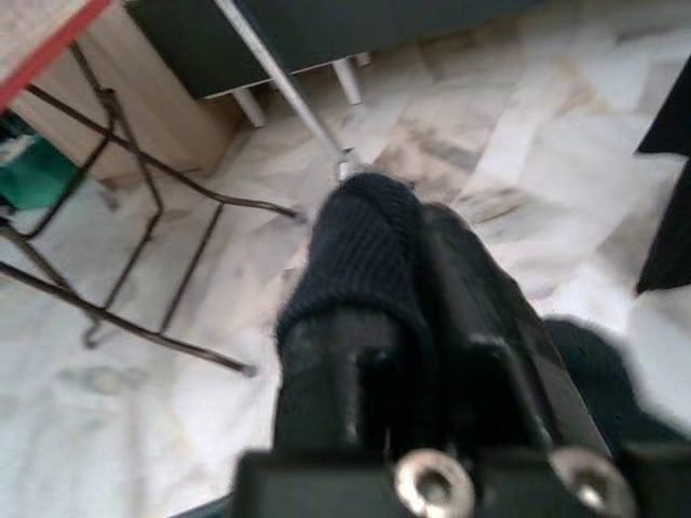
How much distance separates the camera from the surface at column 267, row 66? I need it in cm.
It's 64 cm away.
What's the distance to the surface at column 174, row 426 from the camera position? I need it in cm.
99 cm.
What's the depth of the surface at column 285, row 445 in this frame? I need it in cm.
I'd say 7 cm.
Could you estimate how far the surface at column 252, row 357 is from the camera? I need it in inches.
Somewhere near 39 in.
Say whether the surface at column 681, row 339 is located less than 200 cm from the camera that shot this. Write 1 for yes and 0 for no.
1
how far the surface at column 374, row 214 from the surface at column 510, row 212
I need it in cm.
Looks like 96 cm.
